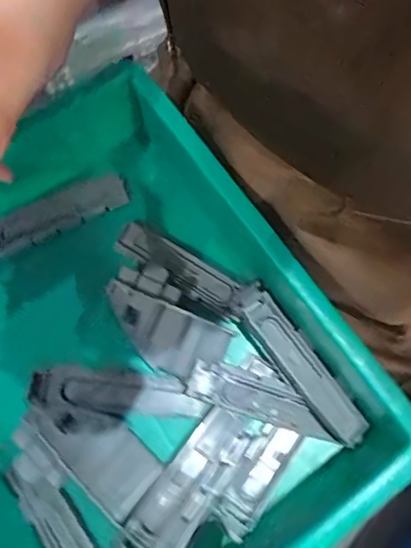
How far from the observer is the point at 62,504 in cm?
36.9

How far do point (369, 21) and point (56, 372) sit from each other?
0.989 ft

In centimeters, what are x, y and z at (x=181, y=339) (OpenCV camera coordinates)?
(-1.7, 4.8, 36.1)

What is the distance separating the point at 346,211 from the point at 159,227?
0.153m

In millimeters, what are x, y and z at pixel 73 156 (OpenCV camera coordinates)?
(-109, -97, 405)

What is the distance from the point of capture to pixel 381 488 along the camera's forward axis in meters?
0.293

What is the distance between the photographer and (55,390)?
362 mm

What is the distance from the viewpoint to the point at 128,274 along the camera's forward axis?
37.3cm

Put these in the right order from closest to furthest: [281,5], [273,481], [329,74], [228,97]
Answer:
1. [281,5]
2. [329,74]
3. [228,97]
4. [273,481]

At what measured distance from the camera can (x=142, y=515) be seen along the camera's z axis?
0.335m

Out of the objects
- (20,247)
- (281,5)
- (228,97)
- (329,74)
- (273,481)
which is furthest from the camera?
(20,247)

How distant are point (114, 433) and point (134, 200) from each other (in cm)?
18.2

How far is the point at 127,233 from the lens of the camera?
1.318ft

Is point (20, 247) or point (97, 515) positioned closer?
point (97, 515)

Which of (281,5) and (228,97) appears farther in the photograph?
(228,97)

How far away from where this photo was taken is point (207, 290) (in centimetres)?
39.5

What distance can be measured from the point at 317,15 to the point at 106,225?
0.834ft

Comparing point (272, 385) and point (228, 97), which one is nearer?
point (228, 97)

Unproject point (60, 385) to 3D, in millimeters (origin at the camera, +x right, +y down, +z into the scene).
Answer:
(-105, 80, 363)

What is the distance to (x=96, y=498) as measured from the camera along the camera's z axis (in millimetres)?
335

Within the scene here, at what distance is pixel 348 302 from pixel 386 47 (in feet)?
0.709

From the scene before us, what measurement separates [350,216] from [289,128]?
0.085 meters

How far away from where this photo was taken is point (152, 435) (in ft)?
1.215
